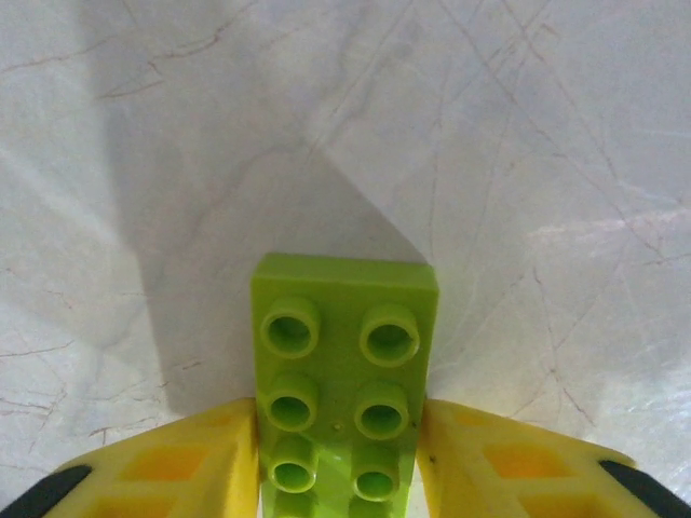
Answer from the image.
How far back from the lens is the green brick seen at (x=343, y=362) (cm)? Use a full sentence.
The z-distance from the camera to the green brick seen at (x=343, y=362) is 7.5 centimetres.
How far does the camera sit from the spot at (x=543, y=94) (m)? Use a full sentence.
The spot at (x=543, y=94) appears at a camera distance of 0.064 metres.
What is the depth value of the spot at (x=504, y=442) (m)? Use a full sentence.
The distance between the lens and the spot at (x=504, y=442) is 0.070 metres.
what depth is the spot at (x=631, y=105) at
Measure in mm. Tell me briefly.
The depth of the spot at (x=631, y=105) is 63 millimetres.
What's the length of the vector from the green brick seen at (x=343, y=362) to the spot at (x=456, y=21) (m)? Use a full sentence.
The distance from the green brick seen at (x=343, y=362) to the spot at (x=456, y=21) is 0.057 metres.
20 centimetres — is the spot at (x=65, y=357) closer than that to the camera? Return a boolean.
True
